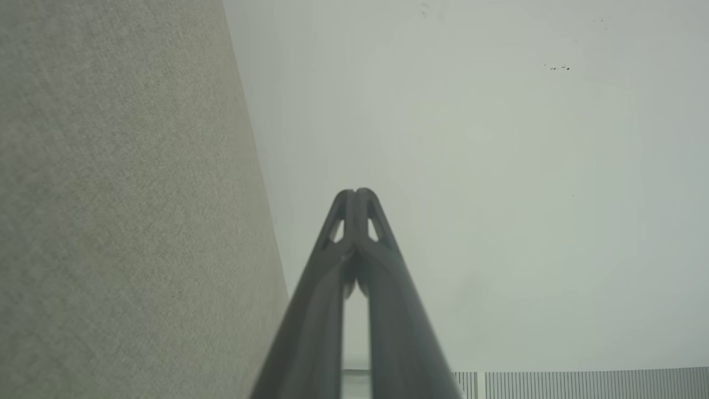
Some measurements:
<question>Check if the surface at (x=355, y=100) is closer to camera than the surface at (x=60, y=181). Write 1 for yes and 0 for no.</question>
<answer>0</answer>
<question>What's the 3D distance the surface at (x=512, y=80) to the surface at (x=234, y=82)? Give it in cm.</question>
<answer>Around 45.4 cm.</answer>
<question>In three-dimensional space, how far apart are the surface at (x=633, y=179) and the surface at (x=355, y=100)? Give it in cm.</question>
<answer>Just about 57.4 cm.</answer>
